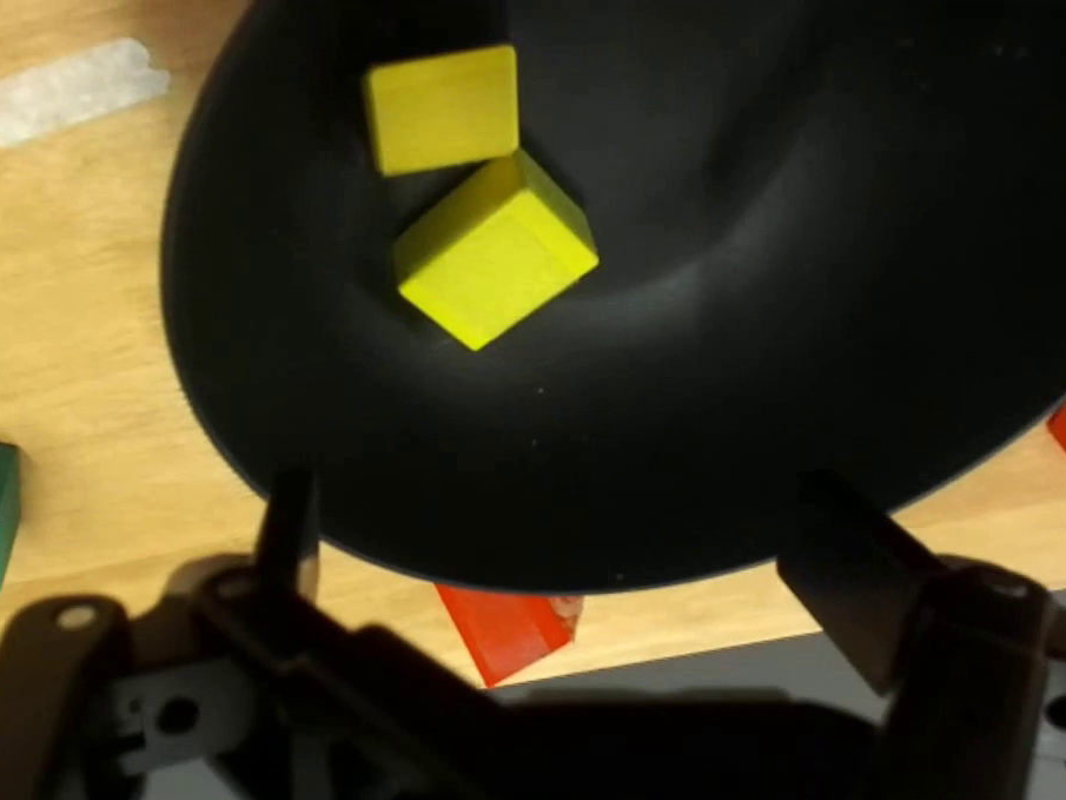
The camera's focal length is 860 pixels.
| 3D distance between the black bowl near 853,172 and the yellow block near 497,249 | 0.077 m |
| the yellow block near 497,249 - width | 0.040 m |
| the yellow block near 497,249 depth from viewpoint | 0.184 m |
